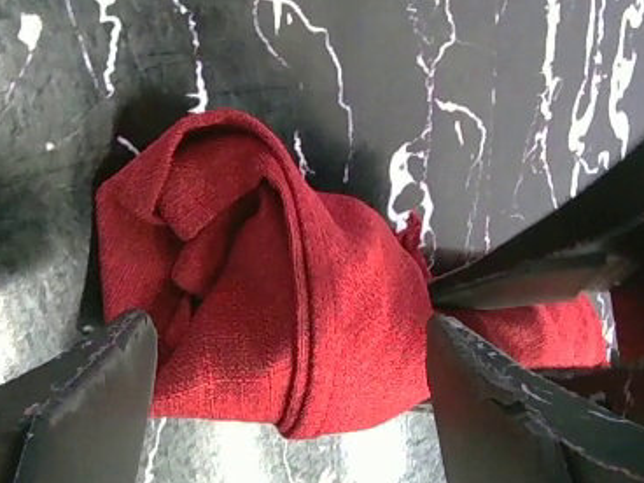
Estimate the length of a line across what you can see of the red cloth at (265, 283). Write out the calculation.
Actual size ≈ 7.7 cm
Edges: (255, 119), (274, 423)
Apparent size = sqrt((274 - 255)^2 + (423 - 119)^2) = 305 px
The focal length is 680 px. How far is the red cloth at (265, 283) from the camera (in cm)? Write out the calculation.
Distance from the camera = focal length * actual size / apparent size = 680 * 7.7 / 305 = 17.2 cm
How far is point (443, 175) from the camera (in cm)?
26.5
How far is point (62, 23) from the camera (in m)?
0.15
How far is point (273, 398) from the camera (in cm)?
16.8
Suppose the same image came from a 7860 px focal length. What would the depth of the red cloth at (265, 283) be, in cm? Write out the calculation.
Distance from the camera = focal length * actual size / apparent size = 7860 * 7.7 / 305 = 198.4 cm
